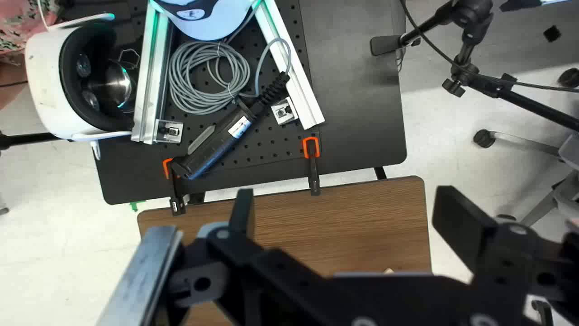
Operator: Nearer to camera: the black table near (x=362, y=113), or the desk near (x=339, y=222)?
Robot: black table
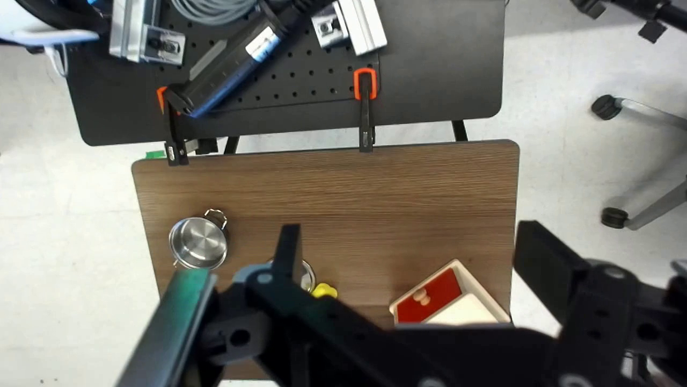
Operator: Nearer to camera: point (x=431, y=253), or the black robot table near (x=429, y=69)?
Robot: black robot table near (x=429, y=69)
